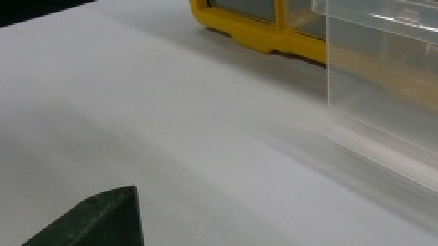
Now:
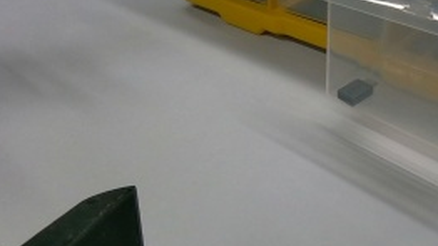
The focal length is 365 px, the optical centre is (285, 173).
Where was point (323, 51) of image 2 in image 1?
[324, 65]
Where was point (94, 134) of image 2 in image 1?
[108, 144]
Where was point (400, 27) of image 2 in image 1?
[394, 38]
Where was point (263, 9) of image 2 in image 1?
[271, 29]
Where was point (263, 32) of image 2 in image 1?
[272, 51]
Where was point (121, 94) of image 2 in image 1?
[135, 108]
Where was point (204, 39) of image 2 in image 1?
[216, 58]
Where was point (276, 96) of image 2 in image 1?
[282, 109]
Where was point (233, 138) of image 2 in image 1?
[239, 147]
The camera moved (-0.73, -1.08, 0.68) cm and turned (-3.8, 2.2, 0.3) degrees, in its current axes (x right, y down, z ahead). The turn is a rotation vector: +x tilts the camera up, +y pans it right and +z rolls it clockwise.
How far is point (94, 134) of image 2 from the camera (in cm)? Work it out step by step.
Match in image 1: (108, 144)
Lens distortion: small
With the camera's turn undone = (108, 144) rotated by (3.8, -2.2, -0.3) degrees = (89, 120)
Disparity in y = 120 - 134 = -14 px
Pixels from centre = 120 - 173 = -53 px
Depth = (focal length × move down - pixels from centre × move ahead) / disparity = (365 × (-1.08) - (-53) × 0.68) / (-14) = (-394.2 - (-36.04)) / (-14) = -358.16 / (-14) = 25.6 cm
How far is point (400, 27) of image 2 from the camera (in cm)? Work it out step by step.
Match in image 1: (394, 38)
Lens distortion: small
With the camera's turn undone = (394, 38) rotated by (3.8, -2.2, -0.3) degrees = (381, 11)
Disparity in x = 381 - 400 = -19 px
Pixels from centre = 381 - 285 = 96 px
Depth = (focal length × move right - pixels from centre × move ahead) / disparity = (365 × (-0.73) - 96 × 0.68) / (-19) = (-266.45 - 65.28) / (-19) = -331.73 / (-19) = 17.5 cm
